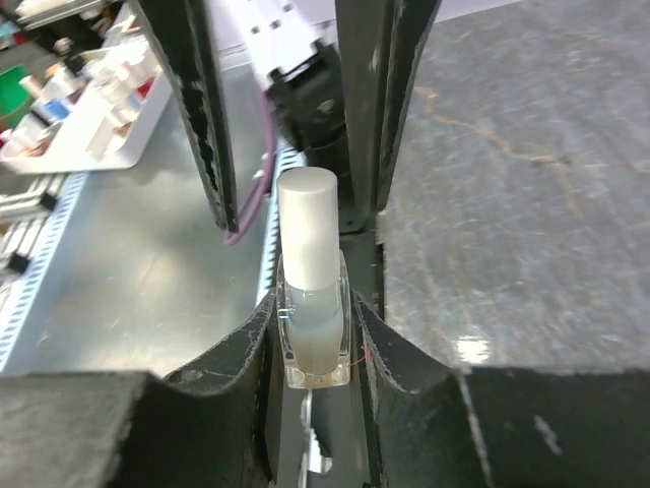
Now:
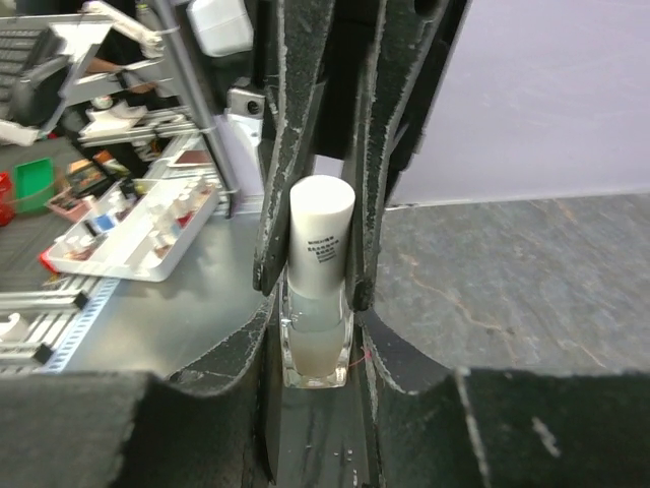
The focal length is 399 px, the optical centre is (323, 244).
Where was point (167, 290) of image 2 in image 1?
[141, 175]
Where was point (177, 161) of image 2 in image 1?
[132, 25]
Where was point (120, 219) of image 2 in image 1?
[74, 102]
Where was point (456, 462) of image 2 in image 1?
on the gripper
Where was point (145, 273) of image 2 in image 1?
[112, 160]
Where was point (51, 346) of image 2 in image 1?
[27, 254]
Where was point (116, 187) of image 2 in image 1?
[60, 63]
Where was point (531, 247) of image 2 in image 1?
[592, 47]
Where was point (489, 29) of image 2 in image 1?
out of view
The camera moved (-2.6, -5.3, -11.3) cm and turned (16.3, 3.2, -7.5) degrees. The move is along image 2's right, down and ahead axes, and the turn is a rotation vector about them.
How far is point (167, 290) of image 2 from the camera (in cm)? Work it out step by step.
Match in image 1: (141, 175)
Lens distortion: small
With the camera's turn undone = (141, 175) rotated by (-16.3, -3.2, 7.5) degrees = (120, 264)
Disparity in x = 120 − 167 = -47 px
Pixels from centre = 120 − 323 = -203 px
Depth = (focal length × move right − pixels from centre × move ahead) ÷ disparity = (399 × (-2.6) − (-203) × (-11.3)) ÷ (-47) = (-1037.4 − 2293.9) ÷ (-47) = -3331.3 ÷ (-47) = 70.9 cm
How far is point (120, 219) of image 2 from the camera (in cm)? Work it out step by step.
Match in image 1: (74, 102)
Lens distortion: small
With the camera's turn undone = (74, 102) rotated by (-16.3, -3.2, 7.5) degrees = (73, 187)
Disparity in x = 73 − 120 = -47 px
Pixels from centre = 73 − 323 = -250 px
Depth = (focal length × move right − pixels from centre × move ahead) ÷ disparity = (399 × (-2.6) − (-250) × (-11.3)) ÷ (-47) = (-1037.4 − 2825) ÷ (-47) = -3862.4 ÷ (-47) = 82.2 cm
